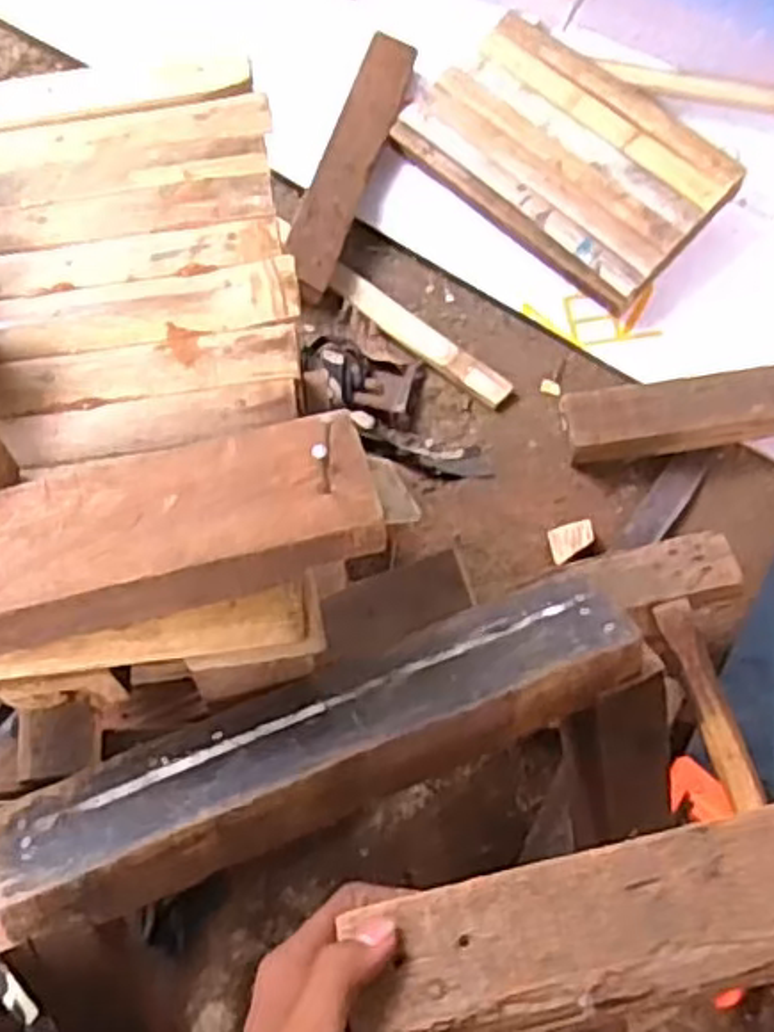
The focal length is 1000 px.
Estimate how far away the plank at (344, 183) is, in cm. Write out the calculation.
Endpoints: (404, 43), (303, 296)
True size ≈ 28.5 cm
Apparent size = √((404 − 303)² + (296 − 43)²) = 272 px
Depth = focal length × true size ÷ apparent size = 1000 × 28.5 ÷ 272 = 104.8 cm
